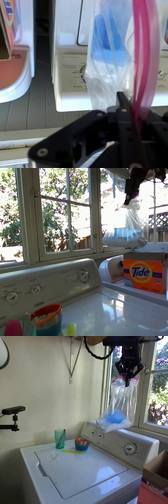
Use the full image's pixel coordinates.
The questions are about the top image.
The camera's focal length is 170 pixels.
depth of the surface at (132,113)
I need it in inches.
I'd estimate 5.3 inches.
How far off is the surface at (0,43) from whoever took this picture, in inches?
Roughly 17.2 inches from the viewpoint.
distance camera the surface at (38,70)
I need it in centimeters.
Around 94.9 centimeters.
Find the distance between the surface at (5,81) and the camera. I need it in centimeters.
I'd say 52.8 centimeters.
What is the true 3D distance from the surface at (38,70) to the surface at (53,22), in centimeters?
Somewhere around 39.4 centimeters.
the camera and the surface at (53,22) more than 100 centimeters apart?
no
